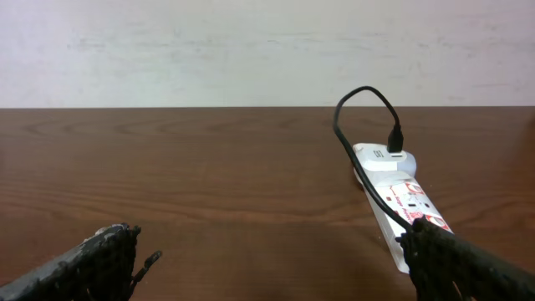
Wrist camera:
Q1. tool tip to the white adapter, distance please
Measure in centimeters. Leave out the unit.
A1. 28.1

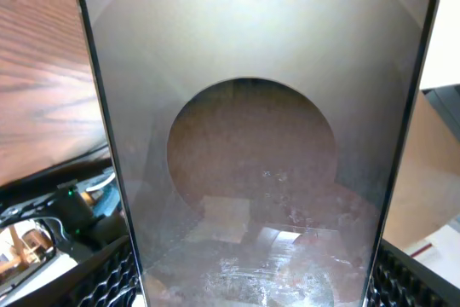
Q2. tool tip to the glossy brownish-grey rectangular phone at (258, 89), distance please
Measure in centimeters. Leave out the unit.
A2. 5.6

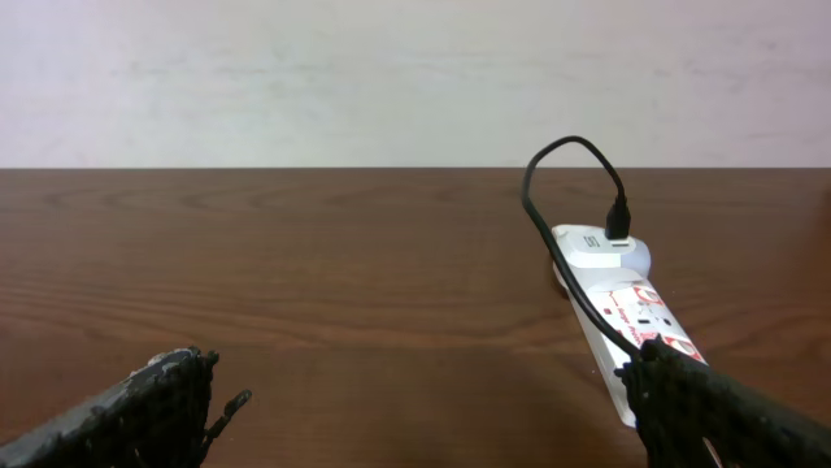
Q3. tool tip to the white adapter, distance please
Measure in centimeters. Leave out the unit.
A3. 28.3

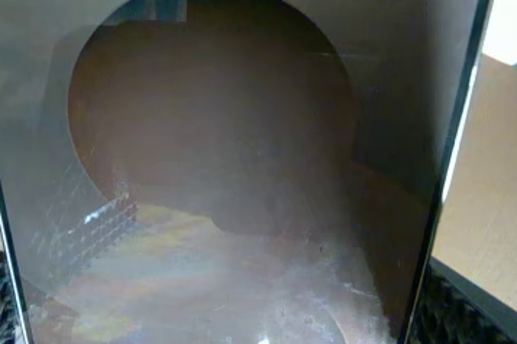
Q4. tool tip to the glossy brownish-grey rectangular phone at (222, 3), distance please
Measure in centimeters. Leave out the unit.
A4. 5.6

